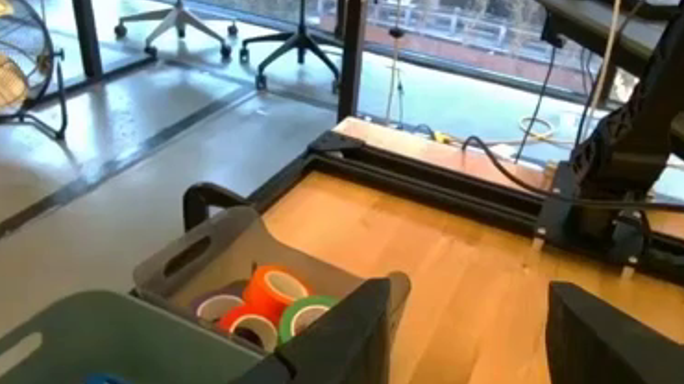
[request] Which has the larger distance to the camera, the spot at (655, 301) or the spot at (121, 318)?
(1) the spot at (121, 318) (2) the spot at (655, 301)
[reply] (2) the spot at (655, 301)
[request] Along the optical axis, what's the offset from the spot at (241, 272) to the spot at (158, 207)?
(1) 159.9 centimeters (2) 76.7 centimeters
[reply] (1) 159.9 centimeters
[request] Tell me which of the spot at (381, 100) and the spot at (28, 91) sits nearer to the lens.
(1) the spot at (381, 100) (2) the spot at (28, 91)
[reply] (2) the spot at (28, 91)
